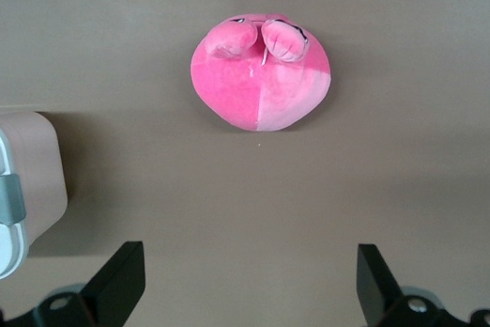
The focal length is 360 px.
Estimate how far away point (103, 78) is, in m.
0.581
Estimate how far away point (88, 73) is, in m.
0.581
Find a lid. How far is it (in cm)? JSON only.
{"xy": [1, 241], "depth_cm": 46.5}
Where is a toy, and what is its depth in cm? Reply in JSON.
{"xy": [260, 70], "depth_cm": 42.2}
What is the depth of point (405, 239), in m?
0.595
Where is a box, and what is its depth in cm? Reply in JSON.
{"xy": [20, 184], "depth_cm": 47.0}
